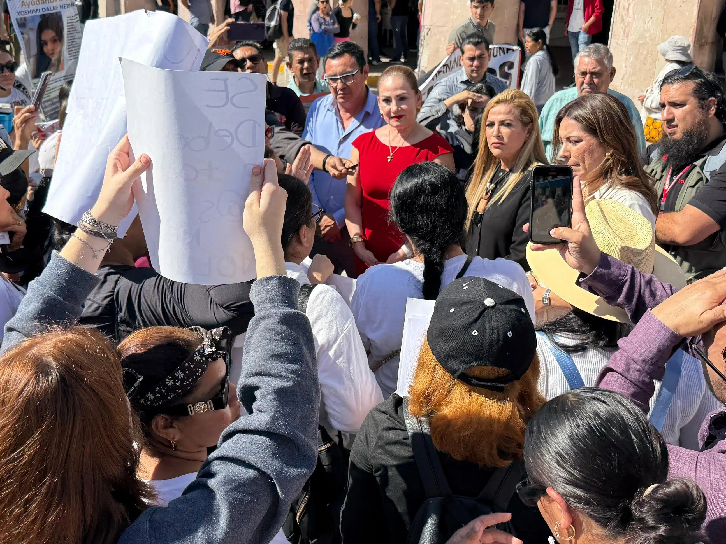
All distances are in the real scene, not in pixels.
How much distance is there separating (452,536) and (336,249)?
1.96m

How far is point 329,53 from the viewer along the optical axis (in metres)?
4.80

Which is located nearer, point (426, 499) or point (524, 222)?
point (426, 499)

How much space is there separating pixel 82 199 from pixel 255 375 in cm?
105

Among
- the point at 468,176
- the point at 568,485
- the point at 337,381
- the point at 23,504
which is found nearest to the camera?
the point at 23,504

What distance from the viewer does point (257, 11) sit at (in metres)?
14.4

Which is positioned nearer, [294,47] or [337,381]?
[337,381]

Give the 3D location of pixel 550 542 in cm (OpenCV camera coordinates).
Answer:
(36, 52, 154)

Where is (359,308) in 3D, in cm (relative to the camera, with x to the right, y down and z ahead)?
(-1, 12, 256)

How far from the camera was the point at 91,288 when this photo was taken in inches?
73.2

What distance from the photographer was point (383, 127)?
14.1ft

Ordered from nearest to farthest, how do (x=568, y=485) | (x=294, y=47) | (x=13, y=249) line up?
(x=568, y=485) < (x=13, y=249) < (x=294, y=47)

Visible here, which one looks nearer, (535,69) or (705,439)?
(705,439)

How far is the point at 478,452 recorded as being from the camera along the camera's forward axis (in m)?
1.80

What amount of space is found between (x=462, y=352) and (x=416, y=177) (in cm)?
93

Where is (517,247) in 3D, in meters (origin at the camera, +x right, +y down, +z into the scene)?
(0.68, -0.11, 3.45)

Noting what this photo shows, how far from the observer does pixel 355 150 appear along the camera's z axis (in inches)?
167

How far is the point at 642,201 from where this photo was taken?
10.4ft

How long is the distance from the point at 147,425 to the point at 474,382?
750 mm

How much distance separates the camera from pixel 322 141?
493 centimetres

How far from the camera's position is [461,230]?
2.65 metres

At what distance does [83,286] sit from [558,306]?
1631mm

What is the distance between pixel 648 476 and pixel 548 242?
1.17 metres
